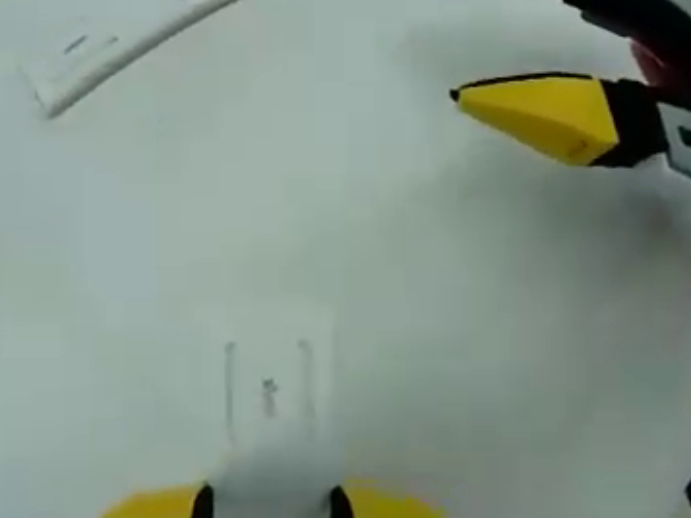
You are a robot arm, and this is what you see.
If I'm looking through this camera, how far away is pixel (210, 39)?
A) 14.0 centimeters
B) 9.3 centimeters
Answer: A
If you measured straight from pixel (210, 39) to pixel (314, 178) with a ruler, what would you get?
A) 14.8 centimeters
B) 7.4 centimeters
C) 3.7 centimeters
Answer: B
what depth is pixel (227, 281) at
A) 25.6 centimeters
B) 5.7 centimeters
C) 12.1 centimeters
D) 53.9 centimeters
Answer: C
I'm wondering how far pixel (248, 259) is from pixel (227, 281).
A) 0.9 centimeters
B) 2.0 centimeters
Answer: A
